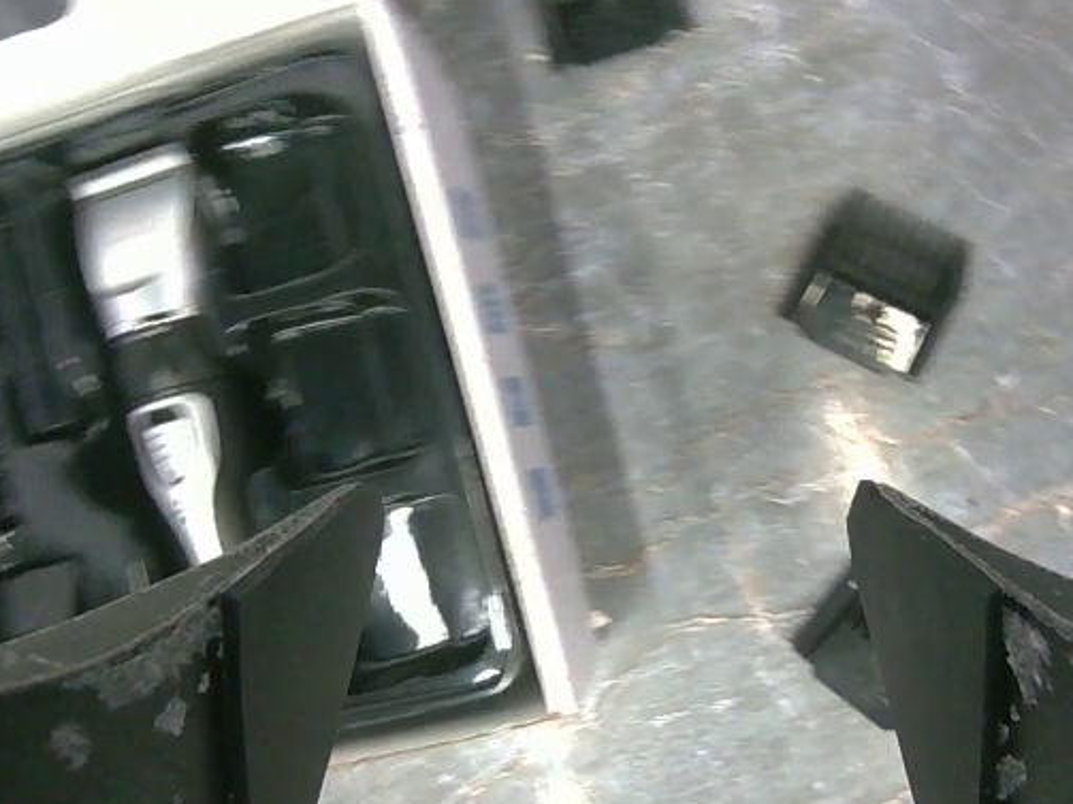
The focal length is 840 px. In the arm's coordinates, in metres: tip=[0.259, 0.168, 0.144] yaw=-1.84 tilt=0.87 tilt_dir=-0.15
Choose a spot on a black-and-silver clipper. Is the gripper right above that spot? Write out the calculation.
Black-and-silver clipper: at (143, 269)
Spot straight below the gripper: (674, 451)
Gap right in the image ≈ -0.159 m
Gap up in the image ≈ 0.059 m
Image right, in the arm's axes = (cos(yaw), sin(yaw)) = (cos(-1.84), sin(-1.84)) = (-0.266, -0.964)
Image up, in the arm's axes = (-sin(yaw), cos(yaw)) = (0.964, -0.266)
Move = gap right * image right + gap up * image up = -0.159 * (-0.266, -0.964) + 0.059 * (0.964, -0.266) = (0.099, 0.138) m
Target = tip + move = (0.259, 0.168) + (0.099, 0.138) = (0.358, 0.306) m
Length of the move = sqrt(0.099^2 + 0.138^2) = 0.170 m
Lined up (within 0.02 m)? 0.170 >= 0.02, so no
